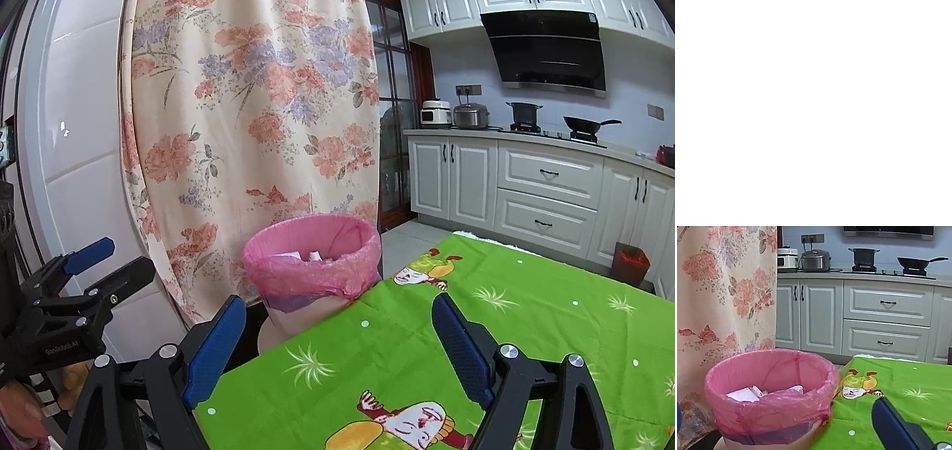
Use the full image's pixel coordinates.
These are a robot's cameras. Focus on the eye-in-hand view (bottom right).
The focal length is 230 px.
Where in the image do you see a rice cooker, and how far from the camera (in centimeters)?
(815, 260), 205.8 centimeters

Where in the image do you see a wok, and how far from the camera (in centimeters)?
(917, 262), 178.4 centimeters

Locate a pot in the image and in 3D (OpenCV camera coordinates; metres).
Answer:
(864, 256), at (0.458, -0.707, 1.925)

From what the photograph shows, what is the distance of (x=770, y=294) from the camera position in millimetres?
761

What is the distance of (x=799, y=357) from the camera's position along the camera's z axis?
0.515 meters

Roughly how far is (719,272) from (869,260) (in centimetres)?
170.0

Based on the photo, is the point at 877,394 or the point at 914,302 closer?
the point at 877,394

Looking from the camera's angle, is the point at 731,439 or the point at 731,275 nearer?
the point at 731,439

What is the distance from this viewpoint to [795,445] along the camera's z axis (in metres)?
0.333

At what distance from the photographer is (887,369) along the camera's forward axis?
59.4cm

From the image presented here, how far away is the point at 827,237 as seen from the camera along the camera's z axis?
2272 mm

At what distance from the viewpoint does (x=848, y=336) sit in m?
1.945

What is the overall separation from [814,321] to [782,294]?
0.369 meters

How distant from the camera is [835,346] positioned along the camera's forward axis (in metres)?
2.013

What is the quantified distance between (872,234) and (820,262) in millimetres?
643

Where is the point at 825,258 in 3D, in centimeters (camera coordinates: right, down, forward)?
(12.0, -74.3, 211.2)

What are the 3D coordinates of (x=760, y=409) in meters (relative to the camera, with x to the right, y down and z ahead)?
(-0.073, 0.099, 0.304)

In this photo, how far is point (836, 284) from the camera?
1849 mm

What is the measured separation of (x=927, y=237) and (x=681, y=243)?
224.6 centimetres

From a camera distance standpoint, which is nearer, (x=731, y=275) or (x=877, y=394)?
(x=877, y=394)
